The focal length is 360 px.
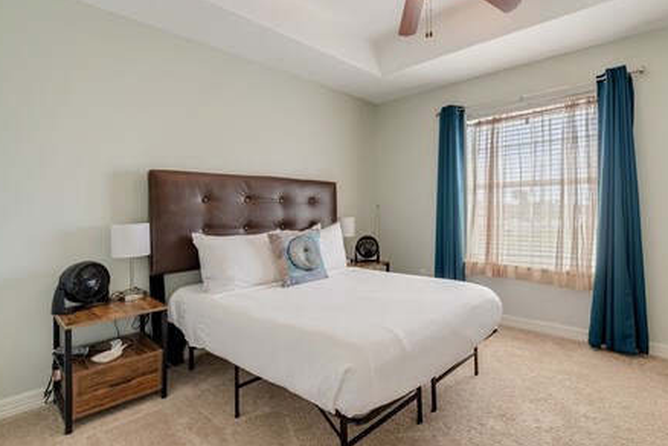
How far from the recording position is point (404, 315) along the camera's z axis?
71.1 inches

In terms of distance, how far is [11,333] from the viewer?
246 centimetres

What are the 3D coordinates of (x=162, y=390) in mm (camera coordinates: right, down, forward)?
(-998, 1012, 2446)

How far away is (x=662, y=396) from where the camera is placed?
1.92 metres

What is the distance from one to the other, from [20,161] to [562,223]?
3833mm

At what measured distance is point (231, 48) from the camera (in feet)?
10.4

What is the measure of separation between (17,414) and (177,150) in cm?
184

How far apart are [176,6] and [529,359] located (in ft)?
11.5

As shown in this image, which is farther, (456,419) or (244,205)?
(244,205)

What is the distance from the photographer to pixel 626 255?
8.06ft

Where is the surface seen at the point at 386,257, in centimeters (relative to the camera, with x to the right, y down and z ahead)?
(70, 42, 447)

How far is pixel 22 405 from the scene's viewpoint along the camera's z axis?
2.47m

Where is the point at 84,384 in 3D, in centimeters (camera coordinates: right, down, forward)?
(-129, 86, 222)

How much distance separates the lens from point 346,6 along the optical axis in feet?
9.42

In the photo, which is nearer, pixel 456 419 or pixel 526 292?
pixel 456 419

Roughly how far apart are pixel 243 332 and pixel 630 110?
10.2 ft

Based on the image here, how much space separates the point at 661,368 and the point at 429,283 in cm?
175

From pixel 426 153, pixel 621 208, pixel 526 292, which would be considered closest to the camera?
pixel 621 208

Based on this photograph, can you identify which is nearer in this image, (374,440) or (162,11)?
(374,440)

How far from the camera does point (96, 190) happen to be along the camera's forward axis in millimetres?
2697

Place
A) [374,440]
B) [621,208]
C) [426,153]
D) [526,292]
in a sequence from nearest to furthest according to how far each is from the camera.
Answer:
[374,440] → [621,208] → [526,292] → [426,153]

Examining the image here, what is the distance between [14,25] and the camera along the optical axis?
7.94 feet

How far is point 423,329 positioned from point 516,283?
82.1 inches
